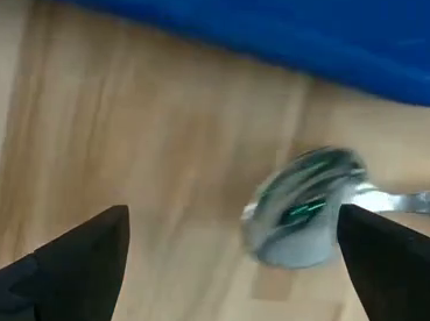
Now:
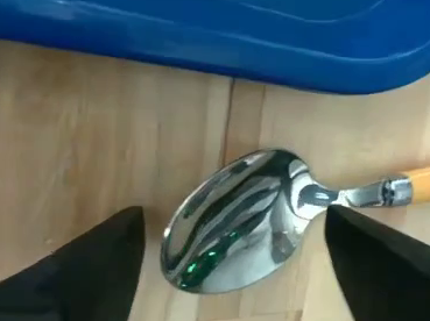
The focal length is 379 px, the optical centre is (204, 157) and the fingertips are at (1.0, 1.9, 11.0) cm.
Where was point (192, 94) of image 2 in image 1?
[276, 91]
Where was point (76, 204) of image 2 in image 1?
[165, 176]
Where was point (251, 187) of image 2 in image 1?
[314, 181]
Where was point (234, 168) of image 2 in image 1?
[303, 161]
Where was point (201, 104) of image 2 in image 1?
[281, 99]
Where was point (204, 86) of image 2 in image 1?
[287, 84]
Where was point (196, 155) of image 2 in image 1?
[271, 145]
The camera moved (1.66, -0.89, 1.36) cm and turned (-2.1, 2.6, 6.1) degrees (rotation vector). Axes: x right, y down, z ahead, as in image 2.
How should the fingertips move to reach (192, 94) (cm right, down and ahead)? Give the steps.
In image 1: (276, 91)
Lens distortion: small
Without the rotation = (276, 91) rotated by (2.1, -2.6, -6.1) degrees = (251, 71)
Parallax in x = 251 - 192 = 59 px
Pixels from centre = 251 - 204 = 47 px
Depth = (focal length * move right - pixels from centre * move ahead) / parallax = (379 * 1.66 - 47 * 1.36) / 59 = (629.14 - 63.92) / 59 = 565.22 / 59 = 9.6 cm
Right of the camera = (x - centre x) * depth / focal length = (192 - 204) * 9.6 / 379 = -0.3 cm
Down from the camera = (y - centre y) * depth / focal length = (94 - 157) * 9.6 / 379 = -1.6 cm
From the fingertips = (right, down, depth) - fingertips = (-0.3, -1.6, 9.6) - (1.0, 1.9, 11.0) = (-1.3, -3.5, -1.4) cm
Between the fingers? no
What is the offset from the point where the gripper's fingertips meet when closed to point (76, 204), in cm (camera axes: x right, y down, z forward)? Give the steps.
In image 1: (165, 176)
Lens distortion: small
Without the rotation = (165, 176) rotated by (2.1, -2.6, -6.1) degrees = (149, 167)
Parallax in x = 149 - 76 = 73 px
Pixels from centre = 149 - 204 = -55 px
Depth = (focal length * move right - pixels from centre * move ahead) / parallax = (379 * 1.66 - (-55) * 1.36) / 73 = (629.14 - (-74.8)) / 73 = 703.94 / 73 = 9.6 cm
Right of the camera = (x - centre x) * depth / focal length = (76 - 204) * 9.6 / 379 = -3.2 cm
Down from the camera = (y - centre y) * depth / focal length = (204 - 157) * 9.6 / 379 = 1.2 cm
From the fingertips = (right, down, depth) - fingertips = (-3.2, 1.2, 9.6) - (1.0, 1.9, 11.0) = (-4.2, -0.7, -1.4) cm
Between the fingers? maybe
